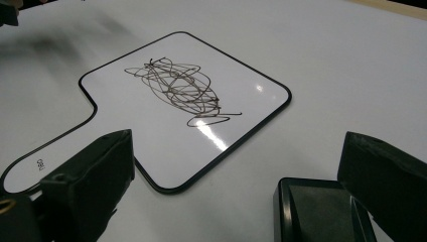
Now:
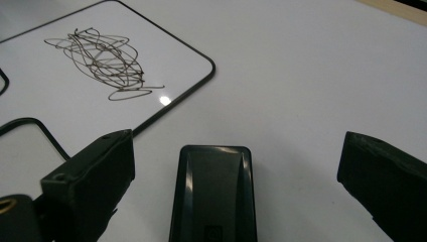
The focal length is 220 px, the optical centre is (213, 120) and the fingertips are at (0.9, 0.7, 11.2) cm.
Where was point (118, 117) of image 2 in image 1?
[198, 143]
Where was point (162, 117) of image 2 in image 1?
[243, 145]
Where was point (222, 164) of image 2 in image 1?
[329, 201]
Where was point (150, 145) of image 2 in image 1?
[233, 175]
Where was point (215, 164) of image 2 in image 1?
[322, 201]
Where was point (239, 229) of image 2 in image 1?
out of view
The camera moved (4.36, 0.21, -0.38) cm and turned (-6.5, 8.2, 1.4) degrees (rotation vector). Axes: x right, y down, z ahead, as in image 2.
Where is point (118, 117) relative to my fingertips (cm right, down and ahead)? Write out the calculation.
In image 1: (198, 143)
Lens distortion: small
With the camera's turn undone = (198, 143) rotated by (6.5, -8.2, -1.4) degrees = (166, 119)
Shift in x = 166 − 118 = 48 px
Pixels from centre = 166 − 213 = -47 px
Depth = (focal length × move right − pixels from centre × move ahead) / shift = (220 × 4.36 − (-47) × (-0.38)) / 48 = (959.2 − 17.86) / 48 = 941.34 / 48 = 19.6 cm
Right of the camera = (x − centre x) × depth / focal length = (118 − 213) × 19.6 / 220 = -8.5 cm
Down from the camera = (y − centre y) × depth / focal length = (117 − 120) × 19.6 / 220 = -0.3 cm
From the fingertips = (right, down, depth) − fingertips = (-8.5, -0.3, 19.6) − (0.9, 0.7, 11.2) = (-9.4, -1.0, 8.4) cm
Between the fingers? no
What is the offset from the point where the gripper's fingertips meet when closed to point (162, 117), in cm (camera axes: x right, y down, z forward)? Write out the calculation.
In image 1: (243, 145)
Lens distortion: small
With the camera's turn undone = (243, 145) rotated by (6.5, -8.2, -1.4) degrees = (212, 119)
Shift in x = 212 − 162 = 50 px
Pixels from centre = 212 − 213 = -1 px
Depth = (focal length × move right − pixels from centre × move ahead) / shift = (220 × 4.36 − (-1) × (-0.38)) / 50 = (959.2 − 0.38) / 50 = 958.82 / 50 = 19.2 cm
Right of the camera = (x − centre x) × depth / focal length = (162 − 213) × 19.2 / 220 = -4.5 cm
Down from the camera = (y − centre y) × depth / focal length = (117 − 120) × 19.2 / 220 = -0.3 cm
From the fingertips = (right, down, depth) − fingertips = (-4.5, -0.3, 19.2) − (0.9, 0.7, 11.2) = (-5.4, -1.0, 8.0) cm
Between the fingers? no
